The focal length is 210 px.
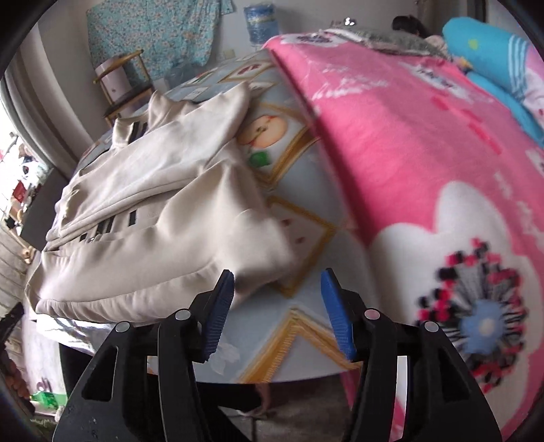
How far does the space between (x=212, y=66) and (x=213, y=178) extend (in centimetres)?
194.2

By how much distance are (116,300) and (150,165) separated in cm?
17.5

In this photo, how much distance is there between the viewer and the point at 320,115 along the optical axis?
0.851ft

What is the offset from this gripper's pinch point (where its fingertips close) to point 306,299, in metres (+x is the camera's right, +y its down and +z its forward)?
(0.019, 0.016, 0.007)

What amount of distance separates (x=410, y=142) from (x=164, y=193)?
0.275 meters

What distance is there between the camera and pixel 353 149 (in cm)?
21.2

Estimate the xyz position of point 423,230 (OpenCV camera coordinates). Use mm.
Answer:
(122, 6, 143)

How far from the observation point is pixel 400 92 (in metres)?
0.248

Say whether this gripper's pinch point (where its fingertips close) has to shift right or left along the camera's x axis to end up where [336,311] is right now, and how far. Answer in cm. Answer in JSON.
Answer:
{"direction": "right", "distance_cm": 2.5}

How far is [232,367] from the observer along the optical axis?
11.6 cm

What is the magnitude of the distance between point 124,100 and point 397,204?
1514 millimetres

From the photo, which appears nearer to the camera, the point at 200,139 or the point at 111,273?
the point at 111,273

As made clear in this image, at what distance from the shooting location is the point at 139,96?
92.8 cm

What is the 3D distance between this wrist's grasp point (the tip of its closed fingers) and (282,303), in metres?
0.020

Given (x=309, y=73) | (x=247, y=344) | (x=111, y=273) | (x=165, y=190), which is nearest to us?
(x=247, y=344)

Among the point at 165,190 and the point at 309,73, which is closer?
the point at 165,190

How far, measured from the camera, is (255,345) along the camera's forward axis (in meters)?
0.122

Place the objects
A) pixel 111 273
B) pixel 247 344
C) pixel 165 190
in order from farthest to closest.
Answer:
pixel 165 190 → pixel 111 273 → pixel 247 344

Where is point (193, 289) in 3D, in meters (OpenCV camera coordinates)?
(-0.062, 0.049, 0.139)

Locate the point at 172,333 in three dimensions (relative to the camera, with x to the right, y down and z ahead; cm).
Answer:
(-3.7, 3.9, 6.0)

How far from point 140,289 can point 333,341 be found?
0.160 meters

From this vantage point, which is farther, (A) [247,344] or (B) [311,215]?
(B) [311,215]

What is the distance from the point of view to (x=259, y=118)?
0.801ft

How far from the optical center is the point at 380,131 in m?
0.195

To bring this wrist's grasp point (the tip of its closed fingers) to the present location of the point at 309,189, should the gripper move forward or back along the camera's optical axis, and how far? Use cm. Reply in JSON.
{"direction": "forward", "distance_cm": 5.2}

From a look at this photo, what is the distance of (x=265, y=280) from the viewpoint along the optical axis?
0.404 feet

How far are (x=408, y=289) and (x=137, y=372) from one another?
0.184 m
